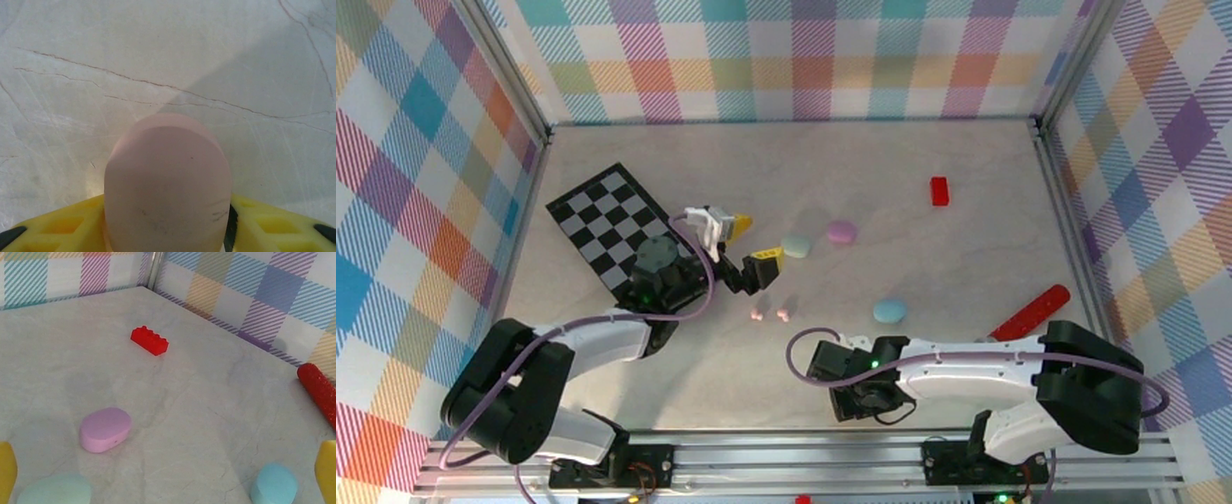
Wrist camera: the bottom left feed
In reality, the pinkish-purple case seen at x=106, y=429 is 6 centimetres wide.
The camera's distance to the light blue case seen at x=274, y=488 comes out to 31 centimetres.
Looking through the camera, the pinkish-purple case seen at x=106, y=429 is about 32 centimetres away.
